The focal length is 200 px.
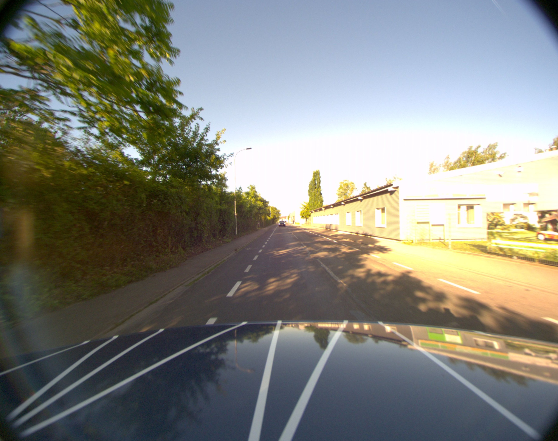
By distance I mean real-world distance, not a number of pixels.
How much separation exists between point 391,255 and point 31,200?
469 inches

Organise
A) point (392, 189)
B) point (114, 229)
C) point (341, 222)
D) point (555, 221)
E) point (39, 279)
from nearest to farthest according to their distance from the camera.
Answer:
point (39, 279) → point (114, 229) → point (555, 221) → point (392, 189) → point (341, 222)

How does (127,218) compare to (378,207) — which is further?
(378,207)

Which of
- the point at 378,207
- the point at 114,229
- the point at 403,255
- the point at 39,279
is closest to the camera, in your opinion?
the point at 39,279

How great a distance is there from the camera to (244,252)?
10.9 m

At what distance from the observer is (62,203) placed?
447 cm

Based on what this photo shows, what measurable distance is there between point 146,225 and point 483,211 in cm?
1803

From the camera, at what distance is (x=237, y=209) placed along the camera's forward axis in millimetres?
20809

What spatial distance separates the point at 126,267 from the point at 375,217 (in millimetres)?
15454

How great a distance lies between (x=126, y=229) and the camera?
5.73 m

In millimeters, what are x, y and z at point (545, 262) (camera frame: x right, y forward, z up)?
(7828, 5787, -1166)

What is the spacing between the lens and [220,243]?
13.9 m

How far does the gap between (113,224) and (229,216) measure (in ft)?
37.7

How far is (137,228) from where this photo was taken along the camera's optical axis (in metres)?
6.18

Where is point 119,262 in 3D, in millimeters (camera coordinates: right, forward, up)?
(-4429, 5409, -1104)

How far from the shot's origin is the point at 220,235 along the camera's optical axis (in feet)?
50.7

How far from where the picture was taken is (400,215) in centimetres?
1217

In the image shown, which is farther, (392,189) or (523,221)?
(392,189)

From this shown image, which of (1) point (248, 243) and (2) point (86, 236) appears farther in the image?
(1) point (248, 243)

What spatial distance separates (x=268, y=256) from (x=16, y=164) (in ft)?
25.0

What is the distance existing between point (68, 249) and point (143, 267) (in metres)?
2.08

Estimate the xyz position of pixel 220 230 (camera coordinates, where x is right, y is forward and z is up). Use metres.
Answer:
(-4.65, 15.18, -0.62)

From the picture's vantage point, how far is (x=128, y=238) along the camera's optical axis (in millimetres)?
5797
